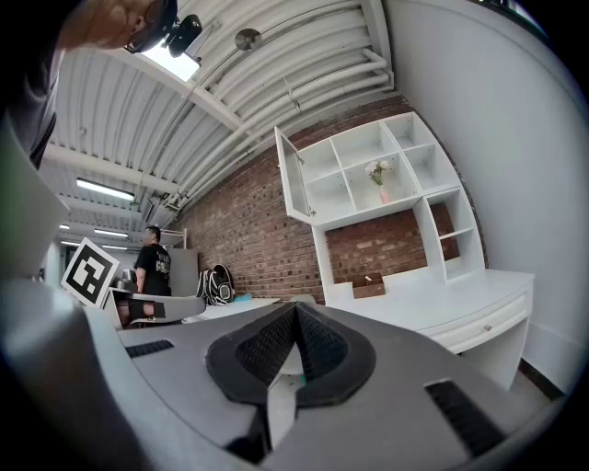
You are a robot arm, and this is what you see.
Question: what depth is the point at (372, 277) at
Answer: That's 32.8 inches.

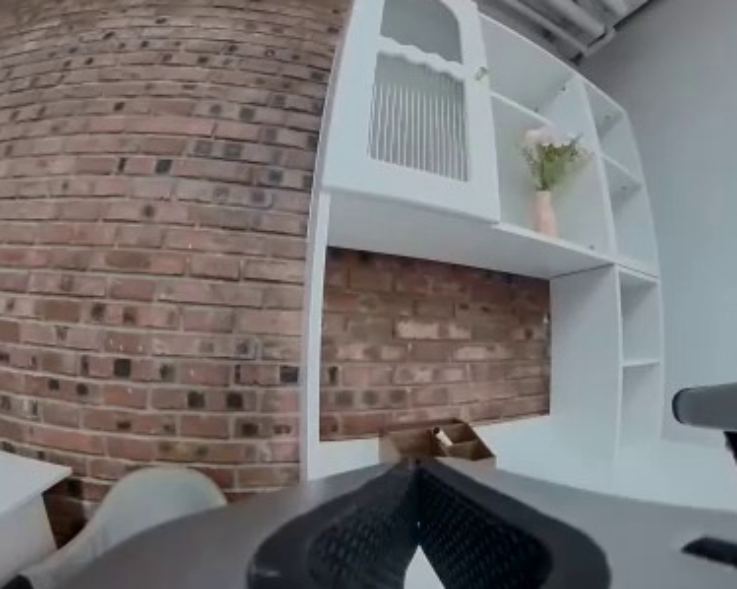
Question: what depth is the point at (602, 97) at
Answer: That's 29.1 inches.

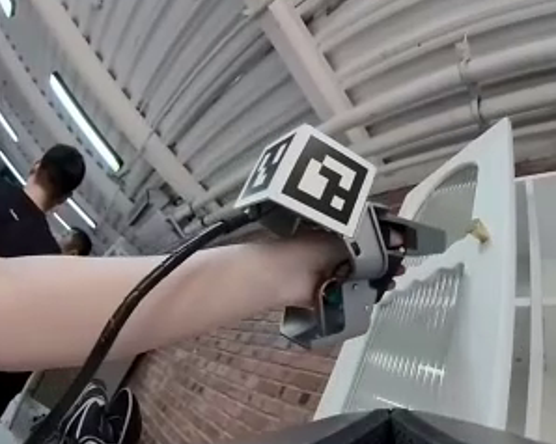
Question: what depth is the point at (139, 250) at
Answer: That's 185.1 inches.

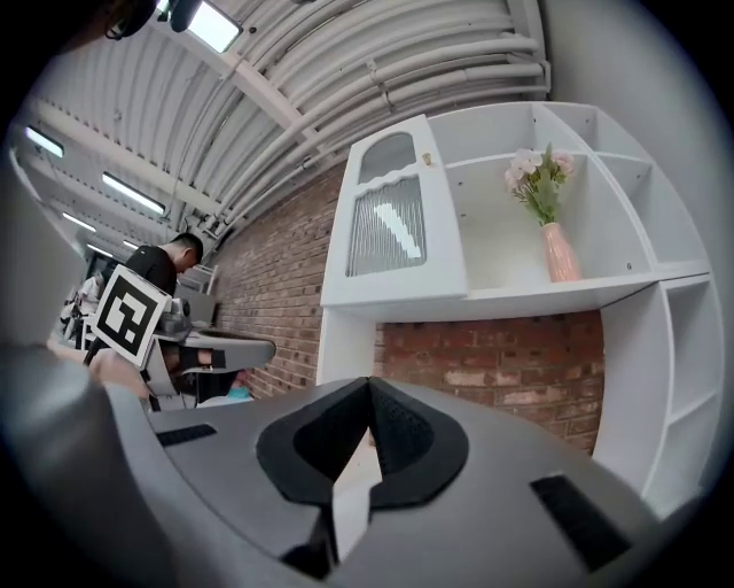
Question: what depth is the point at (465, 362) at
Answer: That's 18.4 inches.

